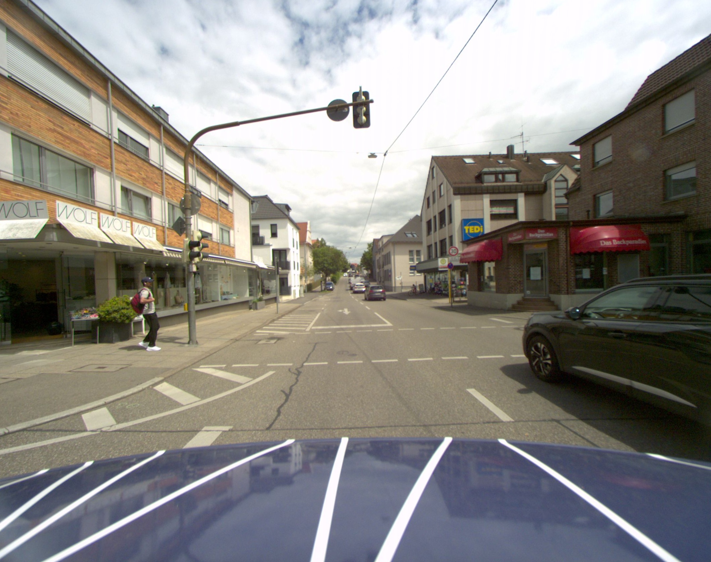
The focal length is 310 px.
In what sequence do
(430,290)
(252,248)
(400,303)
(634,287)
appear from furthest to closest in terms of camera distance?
(430,290) > (252,248) > (400,303) > (634,287)

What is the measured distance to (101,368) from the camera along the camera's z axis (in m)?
6.17

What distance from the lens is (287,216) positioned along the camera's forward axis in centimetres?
3605

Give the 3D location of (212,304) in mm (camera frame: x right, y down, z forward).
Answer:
(-7359, 1204, 15473)

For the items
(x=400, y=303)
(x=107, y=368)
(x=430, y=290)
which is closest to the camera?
(x=107, y=368)

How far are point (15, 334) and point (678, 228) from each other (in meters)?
25.9

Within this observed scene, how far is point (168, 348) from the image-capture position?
8.18 m

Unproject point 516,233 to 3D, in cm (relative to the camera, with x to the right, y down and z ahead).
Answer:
(738, -217, 1438)

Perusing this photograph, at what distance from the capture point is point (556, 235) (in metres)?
13.6

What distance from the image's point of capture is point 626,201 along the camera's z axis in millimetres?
16233

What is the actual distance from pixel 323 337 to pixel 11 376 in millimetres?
7043

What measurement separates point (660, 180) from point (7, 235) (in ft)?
75.6

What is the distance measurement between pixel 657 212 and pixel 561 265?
5.64 meters

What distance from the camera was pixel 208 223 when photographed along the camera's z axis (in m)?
20.3

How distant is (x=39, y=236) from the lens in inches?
250

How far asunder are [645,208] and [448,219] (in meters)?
16.7

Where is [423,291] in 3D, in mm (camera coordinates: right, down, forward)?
(9596, 1448, 43485)

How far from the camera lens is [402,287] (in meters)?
50.3

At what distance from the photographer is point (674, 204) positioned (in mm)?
13922

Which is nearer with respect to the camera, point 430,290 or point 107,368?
point 107,368

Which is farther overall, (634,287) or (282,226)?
(282,226)

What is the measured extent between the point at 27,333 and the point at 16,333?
2.06 ft

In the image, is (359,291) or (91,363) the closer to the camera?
(91,363)
